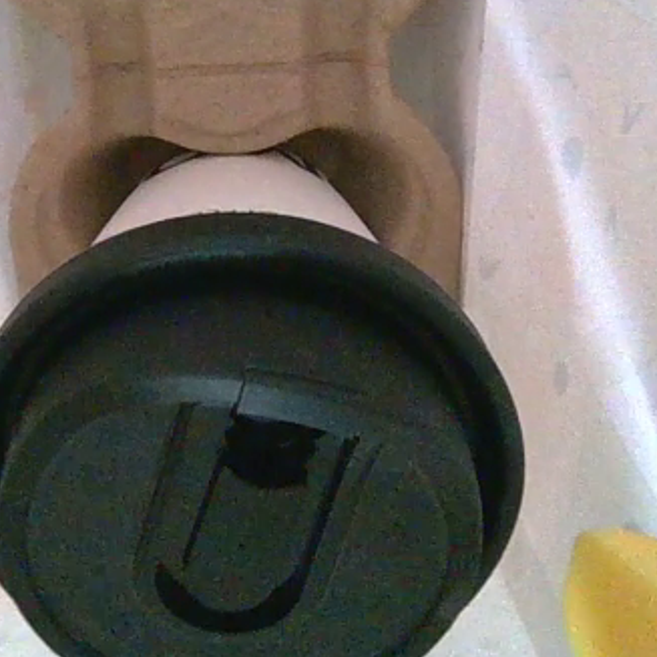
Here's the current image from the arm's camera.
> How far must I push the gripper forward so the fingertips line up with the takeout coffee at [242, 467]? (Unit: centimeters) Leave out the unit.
1.5
